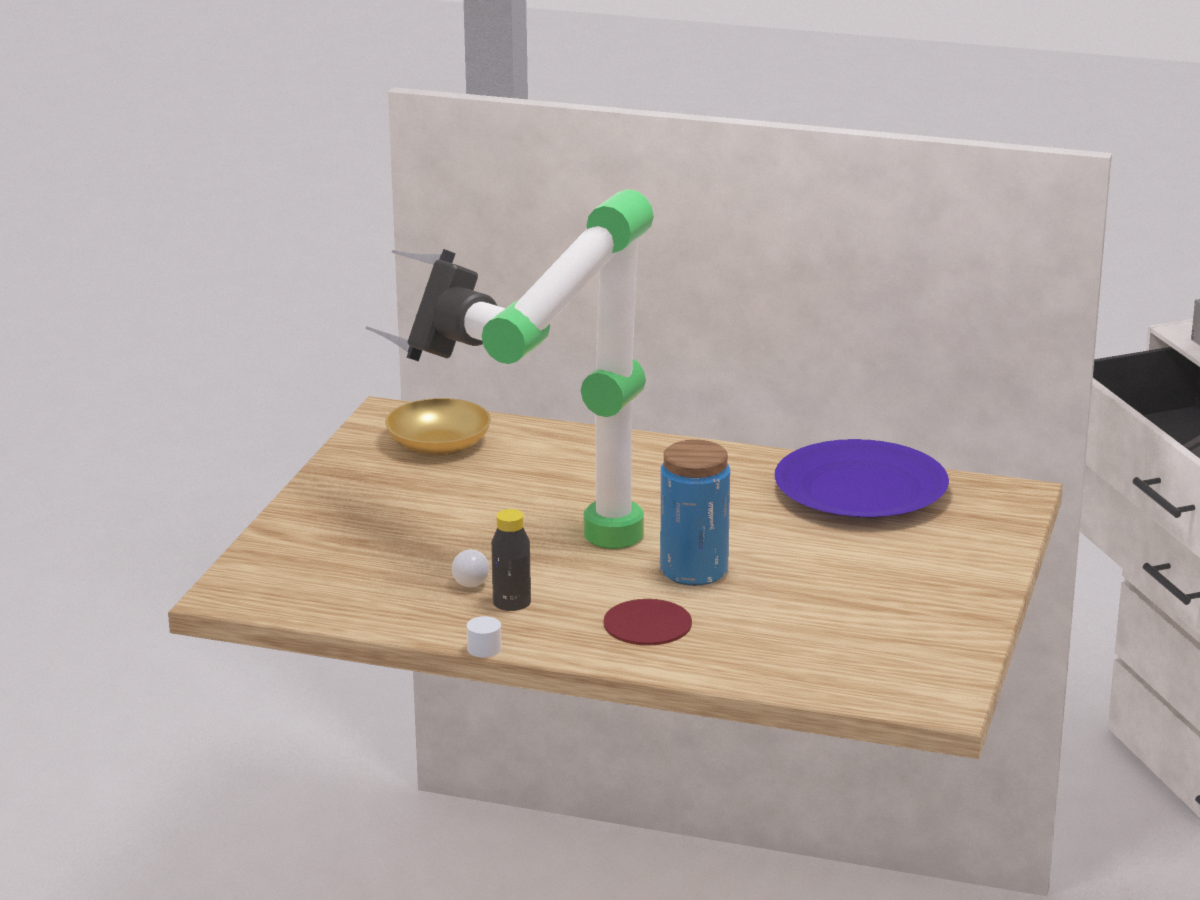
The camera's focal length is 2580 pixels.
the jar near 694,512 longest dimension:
0.5 feet
